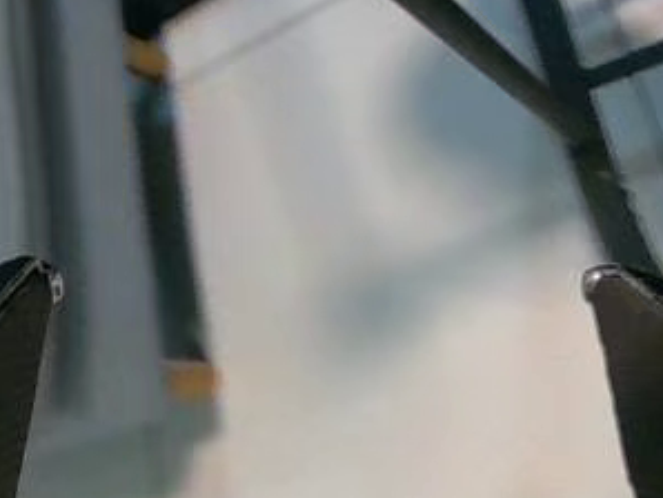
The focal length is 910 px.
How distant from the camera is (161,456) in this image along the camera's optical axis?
94.9cm

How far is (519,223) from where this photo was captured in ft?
2.53

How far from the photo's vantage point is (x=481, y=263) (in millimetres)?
785

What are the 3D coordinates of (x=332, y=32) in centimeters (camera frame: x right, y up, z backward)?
(-0.1, 22.3, -92.0)

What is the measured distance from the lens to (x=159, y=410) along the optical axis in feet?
2.52

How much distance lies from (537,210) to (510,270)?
0.179 feet

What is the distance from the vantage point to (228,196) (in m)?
0.96

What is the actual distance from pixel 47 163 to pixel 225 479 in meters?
0.36

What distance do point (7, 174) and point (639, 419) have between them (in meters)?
0.64

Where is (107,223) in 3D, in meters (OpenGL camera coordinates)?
(-0.196, 0.023, -0.780)

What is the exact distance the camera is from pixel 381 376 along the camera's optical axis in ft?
2.69

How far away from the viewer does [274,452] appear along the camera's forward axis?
872mm

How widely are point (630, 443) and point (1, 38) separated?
698 mm

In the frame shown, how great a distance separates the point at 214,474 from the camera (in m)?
0.91

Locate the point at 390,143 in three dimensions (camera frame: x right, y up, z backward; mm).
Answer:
(53, 100, -855)

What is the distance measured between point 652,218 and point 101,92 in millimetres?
488

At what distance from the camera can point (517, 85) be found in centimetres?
45.1
